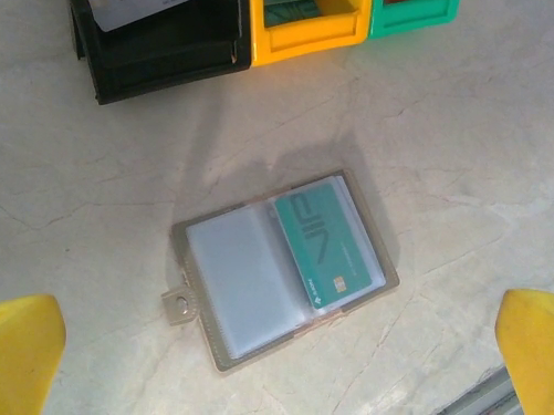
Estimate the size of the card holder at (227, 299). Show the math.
Real size ≈ 17.1 cm
Opposite edges: (168, 314), (368, 219)
Apparent size = √((368 - 168)² + (314 - 219)²) = 221 px
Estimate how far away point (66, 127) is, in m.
0.31
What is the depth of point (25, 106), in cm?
30.9
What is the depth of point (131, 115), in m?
0.33
